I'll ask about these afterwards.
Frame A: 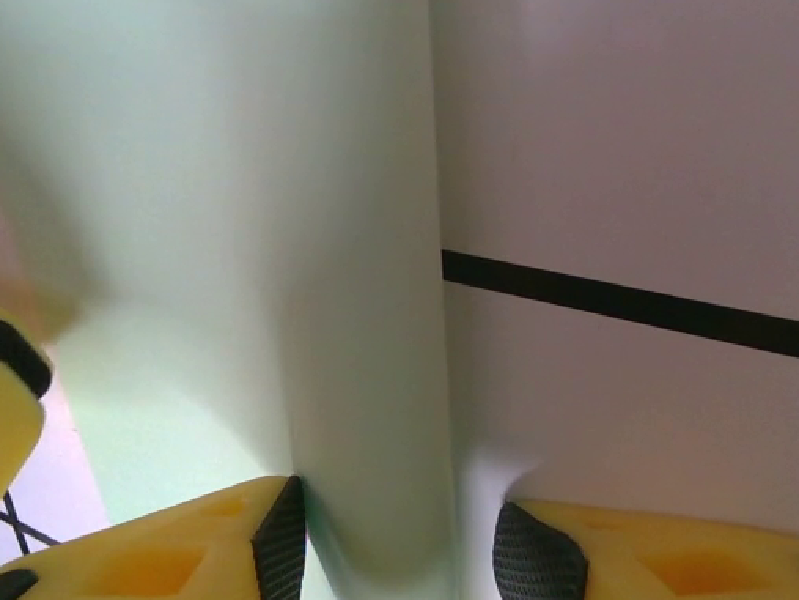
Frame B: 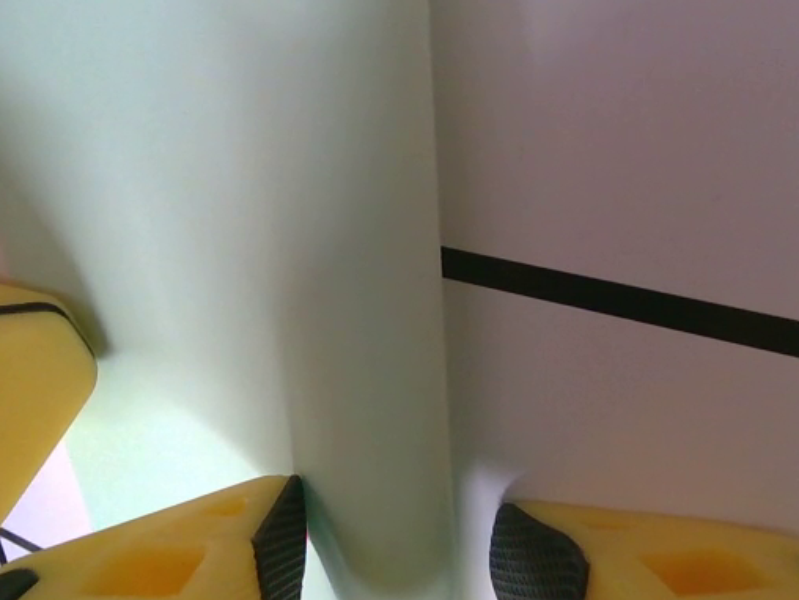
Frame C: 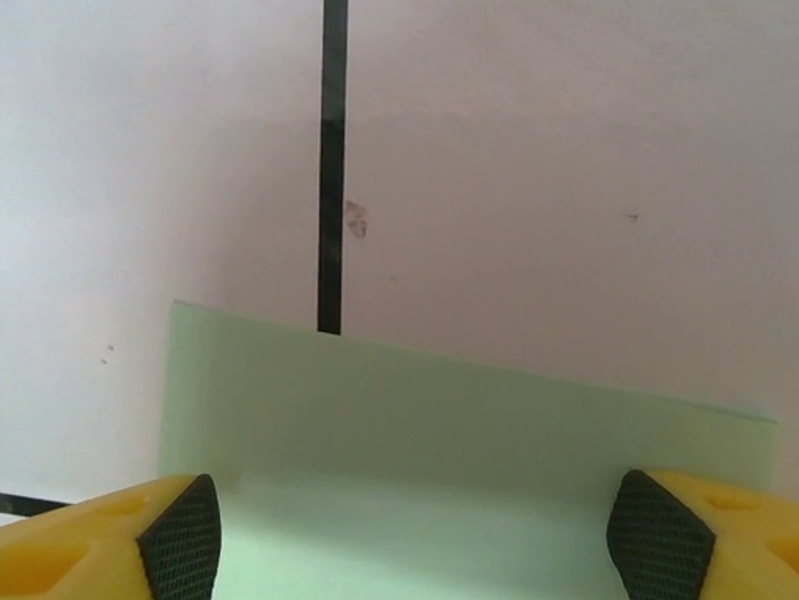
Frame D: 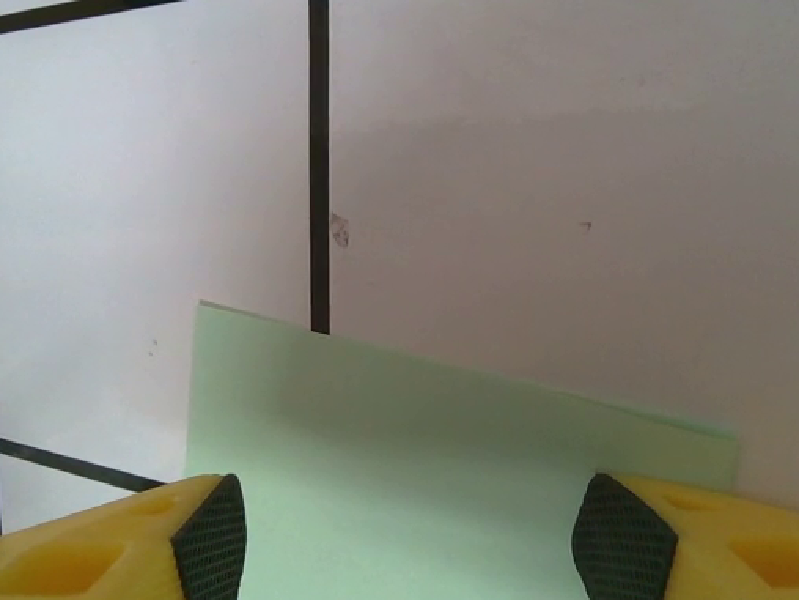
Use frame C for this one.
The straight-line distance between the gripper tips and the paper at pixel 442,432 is 11 mm.
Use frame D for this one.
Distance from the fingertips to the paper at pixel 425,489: 11 mm.
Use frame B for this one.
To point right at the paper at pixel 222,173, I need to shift 24 mm left and 51 mm up.
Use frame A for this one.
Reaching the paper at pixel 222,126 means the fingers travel 23 mm left, 56 mm up and 1 mm forward.
